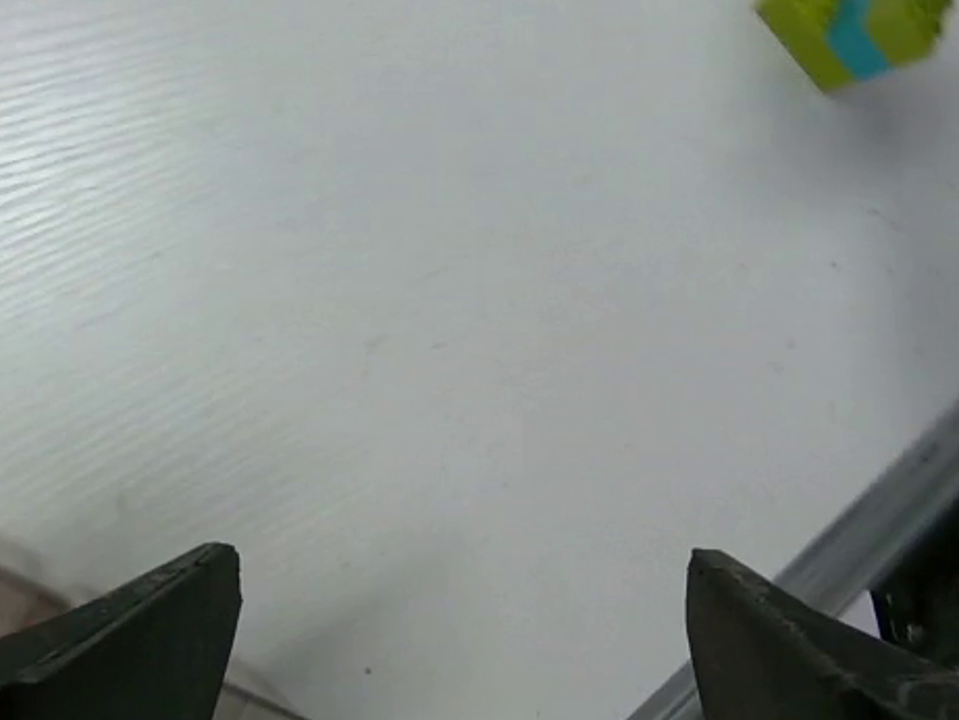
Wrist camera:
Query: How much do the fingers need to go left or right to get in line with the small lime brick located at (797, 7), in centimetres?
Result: Something like 15.0 centimetres to the right.
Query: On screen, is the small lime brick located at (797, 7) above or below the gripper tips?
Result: The small lime brick located at (797, 7) appears above the gripper tips in the picture.
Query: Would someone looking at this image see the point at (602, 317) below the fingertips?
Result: No.
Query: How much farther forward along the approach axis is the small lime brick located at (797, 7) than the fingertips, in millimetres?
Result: Roughly 333 millimetres ahead of the tips.
